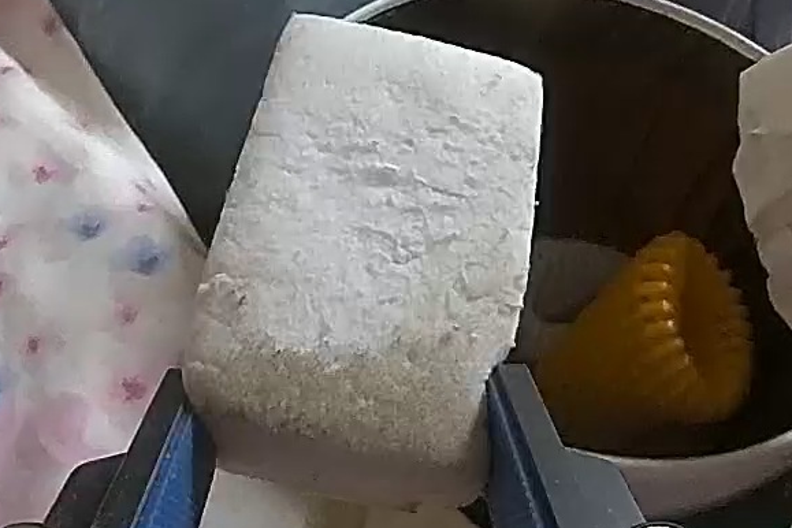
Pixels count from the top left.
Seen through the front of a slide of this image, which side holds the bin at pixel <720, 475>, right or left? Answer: Right
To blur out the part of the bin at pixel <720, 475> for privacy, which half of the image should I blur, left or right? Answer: Right
